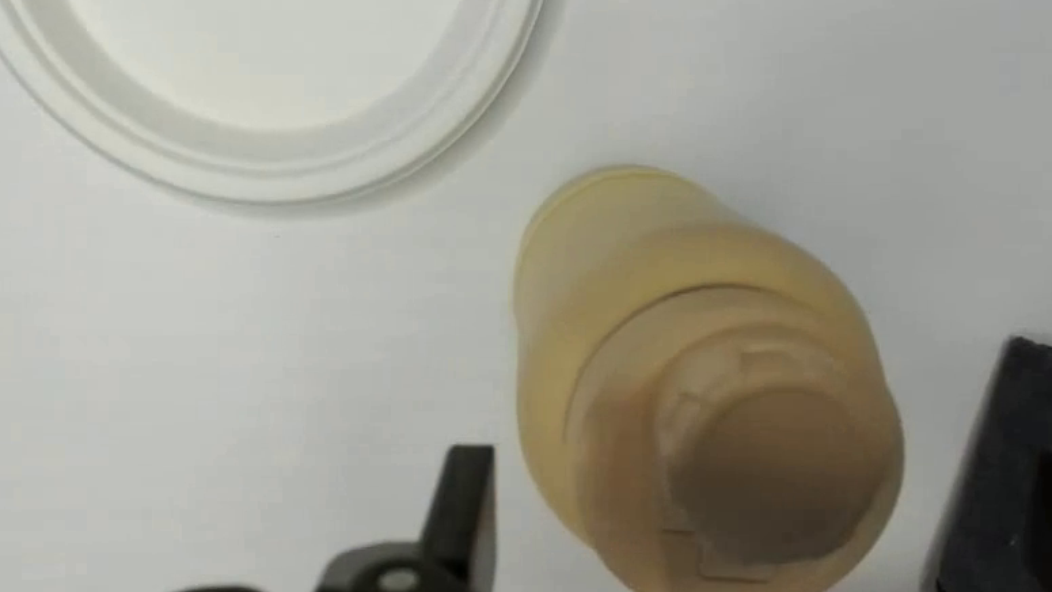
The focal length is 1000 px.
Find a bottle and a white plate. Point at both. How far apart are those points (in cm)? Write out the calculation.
Bottle: at (706, 410), depth ≈ 18.0 cm
White plate: at (259, 30), depth ≈ 39.3 cm
Gap across the image ≈ 20.5 cm
Depth gap = 39.3 − 18.0 = 21.3 cm
Total distance = √(gap across the image² + depth gap²) = √(20.5² + 21.3²) = 29.6 cm
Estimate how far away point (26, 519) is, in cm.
44.8
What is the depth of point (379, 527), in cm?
45.3
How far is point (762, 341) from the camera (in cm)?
18.6
